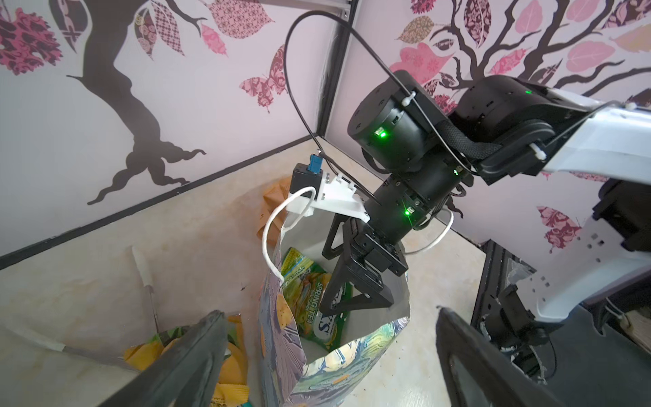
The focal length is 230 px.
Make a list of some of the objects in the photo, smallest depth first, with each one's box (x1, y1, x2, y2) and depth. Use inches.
- patterned paper bag: [259, 210, 410, 407], 7.4 in
- yellow cloth: [123, 315, 249, 407], 10.5 in
- green yellow snack bag: [280, 248, 314, 293], 16.3 in

